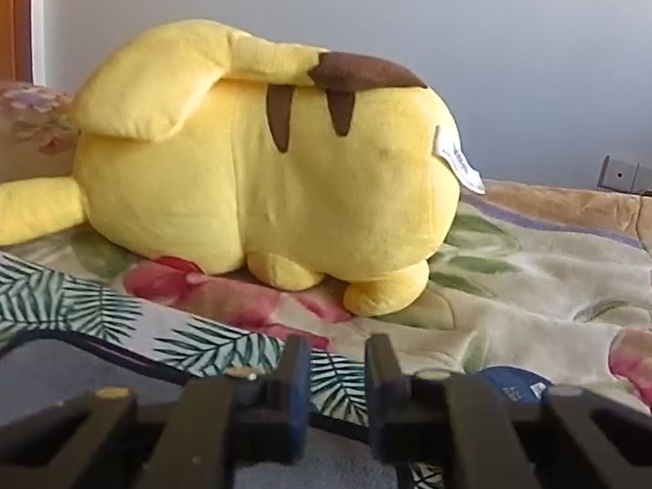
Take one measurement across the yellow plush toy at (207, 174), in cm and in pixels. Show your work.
Physical size ≈ 21.7 cm
Edges: (192, 261), (234, 29)
Apparent size = sqrt((234 - 192)^2 + (261 - 29)^2) = 236 px
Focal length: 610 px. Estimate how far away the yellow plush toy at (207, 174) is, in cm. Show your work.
Depth = focal length * physical size / apparent size = 610 * 21.7 / 236 = 56.1 cm
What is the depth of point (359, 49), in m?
1.503
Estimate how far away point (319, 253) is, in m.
0.530
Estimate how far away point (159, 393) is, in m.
0.373
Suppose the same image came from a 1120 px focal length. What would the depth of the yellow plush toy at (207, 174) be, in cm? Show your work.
Depth = focal length * physical size / apparent size = 1120 * 21.7 / 236 = 103.0 cm
